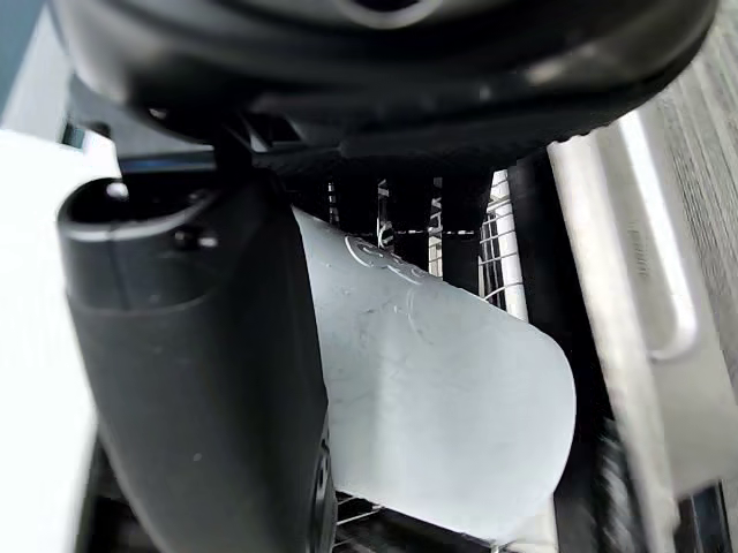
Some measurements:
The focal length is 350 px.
For this image, determine the depth of pixel <326, 165>. I need it in centimetres. No need to be exact. Say it as you would aloud.
seven centimetres
Length of the straight line joining pixel <218, 528> and pixel <712, 154>? I need it in centimetres. No need to be exact. Say it as you would aloud.
eighty-one centimetres
If you measured straight from pixel <296, 492> to pixel <537, 134> with a ruler, what would you get? I need it in centimetres. No need to be exact. Say it as you would aloud.
seven centimetres
How far is pixel <306, 52> from pixel <326, 165>? I need it in centimetres. No need to be exact. Say it as you would aloud.
three centimetres
distance from camera to pixel <296, 492>? I need it in centimetres. No need to be exact. Say it as you would aloud.
six centimetres
Of pixel <218, 528> and pixel <712, 154>, is the latter farther from the camera? Reply YES or NO.
YES
